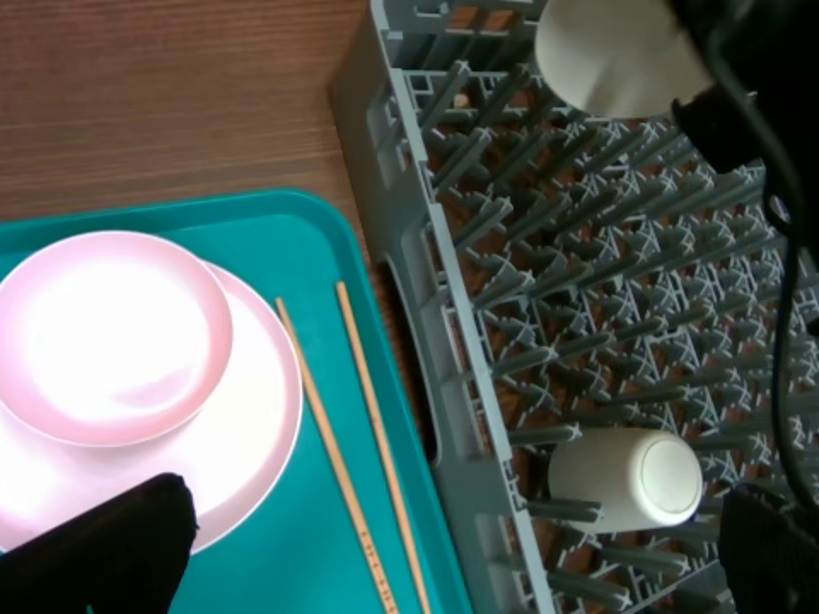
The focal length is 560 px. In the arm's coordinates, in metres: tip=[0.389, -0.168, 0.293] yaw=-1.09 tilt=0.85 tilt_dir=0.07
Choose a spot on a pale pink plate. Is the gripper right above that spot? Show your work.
Pale pink plate: at (23, 480)
Spot straight below the gripper: (267, 488)
Error right in the image ≈ -0.128 m
Error up in the image ≈ 0.003 m
Image right, in the arm's axes = (cos(yaw), sin(yaw)) = (cos(-1.09), sin(-1.09)) = (0.462, -0.887)
Image up, in the arm's axes = (-sin(yaw), cos(yaw)) = (0.887, 0.462)
Move = error right * image right + error up * image up = -0.128 * (0.462, -0.887) + 0.003 * (0.887, 0.462) = (-0.056, 0.115) m
Target = tip + move = (0.389, -0.168) + (-0.056, 0.115) = (0.333, -0.053) m
Distance to move = sqrt((-0.056)^2 + 0.115^2) = 0.128 m
Lined up (within 0.02 m)? 0.128 >= 0.02, so no
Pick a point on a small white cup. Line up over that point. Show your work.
Small white cup: at (625, 468)
Spot straight below the gripper: (267, 488)
Error right in the image ≈ 0.200 m
Error up in the image ≈ 0.013 m
Image right, in the arm's axes = (cos(yaw), sin(yaw)) = (cos(-1.09), sin(-1.09)) = (0.462, -0.887)
Image up, in the arm's axes = (-sin(yaw), cos(yaw)) = (0.887, 0.462)
Move = error right * image right + error up * image up = 0.200 * (0.462, -0.887) + 0.013 * (0.887, 0.462) = (0.104, -0.171) m
Target = tip + move = (0.389, -0.168) + (0.104, -0.171) = (0.493, -0.339) m
Distance to move = sqrt(0.104^2 + (-0.171)^2) = 0.200 m
Already lined up (within 0.02 m)? 0.200 >= 0.02, so no
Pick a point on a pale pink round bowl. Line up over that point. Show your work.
Pale pink round bowl: at (106, 331)
Spot straight below the gripper: (267, 488)
Error right in the image ≈ -0.102 m
Error up in the image ≈ 0.089 m
Image right, in the arm's axes = (cos(yaw), sin(yaw)) = (cos(-1.09), sin(-1.09)) = (0.462, -0.887)
Image up, in the arm's axes = (-sin(yaw), cos(yaw)) = (0.887, 0.462)
Move = error right * image right + error up * image up = -0.102 * (0.462, -0.887) + 0.089 * (0.887, 0.462) = (0.032, 0.132) m
Target = tip + move = (0.389, -0.168) + (0.032, 0.132) = (0.421, -0.036) m
Distance to move = sqrt(0.032^2 + 0.132^2) = 0.136 m
Already lined up (within 0.02 m)? 0.136 >= 0.02, so no
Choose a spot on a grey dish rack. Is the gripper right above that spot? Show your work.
Grey dish rack: at (557, 203)
Spot straight below the gripper: (267, 488)
Error right in the image ≈ 0.200 m
Error up in the image ≈ 0.223 m
Image right, in the arm's axes = (cos(yaw), sin(yaw)) = (cos(-1.09), sin(-1.09)) = (0.462, -0.887)
Image up, in the arm's axes = (-sin(yaw), cos(yaw)) = (0.887, 0.462)
Move = error right * image right + error up * image up = 0.200 * (0.462, -0.887) + 0.223 * (0.887, 0.462) = (0.290, -0.074) m
Target = tip + move = (0.389, -0.168) + (0.290, -0.074) = (0.679, -0.242) m
Distance to move = sqrt(0.290^2 + (-0.074)^2) = 0.299 m
Lined up (within 0.02 m)? 0.299 >= 0.02, so no
